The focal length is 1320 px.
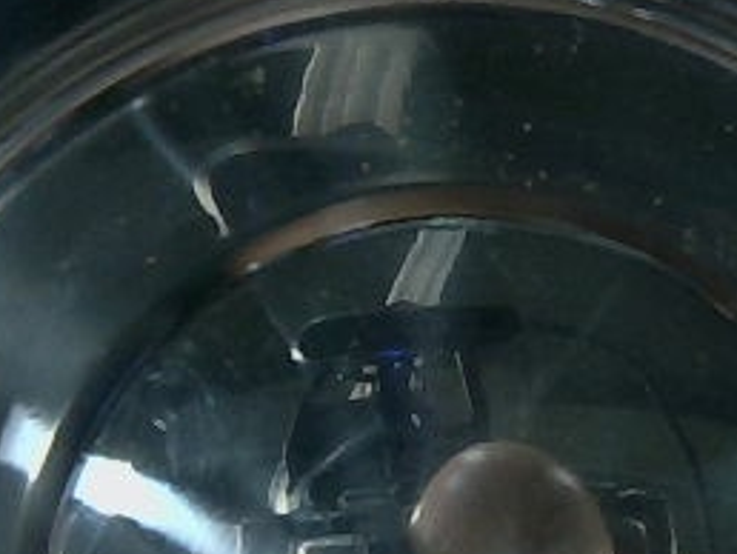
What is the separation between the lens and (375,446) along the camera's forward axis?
199 mm

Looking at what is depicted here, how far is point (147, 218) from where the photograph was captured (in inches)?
7.61

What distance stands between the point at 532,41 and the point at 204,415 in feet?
0.241

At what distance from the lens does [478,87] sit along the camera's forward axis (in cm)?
19.2

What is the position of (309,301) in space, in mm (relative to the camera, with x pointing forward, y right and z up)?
(202, -9, -4)

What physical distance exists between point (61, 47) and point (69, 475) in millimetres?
64

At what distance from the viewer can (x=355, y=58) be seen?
18.8 centimetres

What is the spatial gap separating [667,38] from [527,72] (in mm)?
21

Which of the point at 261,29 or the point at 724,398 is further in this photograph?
the point at 724,398

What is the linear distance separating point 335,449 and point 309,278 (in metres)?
0.026

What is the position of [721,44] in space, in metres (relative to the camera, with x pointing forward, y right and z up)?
(0.181, 0.049, 0.033)

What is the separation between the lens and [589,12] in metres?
0.184

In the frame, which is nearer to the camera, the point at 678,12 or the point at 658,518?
the point at 678,12

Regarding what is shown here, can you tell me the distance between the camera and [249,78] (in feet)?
0.614

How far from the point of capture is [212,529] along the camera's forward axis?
20.0cm

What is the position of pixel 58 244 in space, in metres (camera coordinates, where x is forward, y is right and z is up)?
(0.189, -0.042, 0.004)

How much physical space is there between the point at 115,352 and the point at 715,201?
9.2 centimetres

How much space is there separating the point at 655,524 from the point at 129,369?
0.273ft

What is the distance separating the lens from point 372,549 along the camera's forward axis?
0.639ft

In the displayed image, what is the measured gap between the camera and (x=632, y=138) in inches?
7.68
